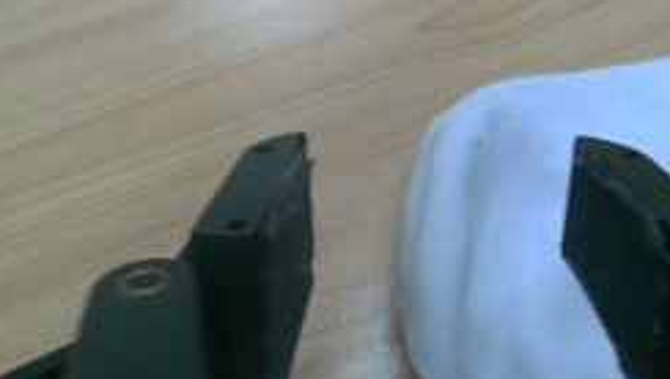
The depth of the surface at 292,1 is 18.6 cm.
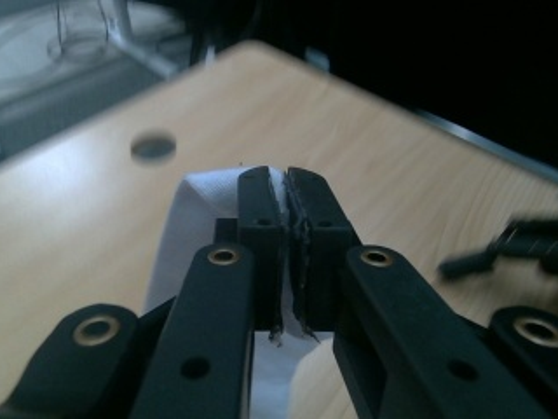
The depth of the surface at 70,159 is 38.0 cm.
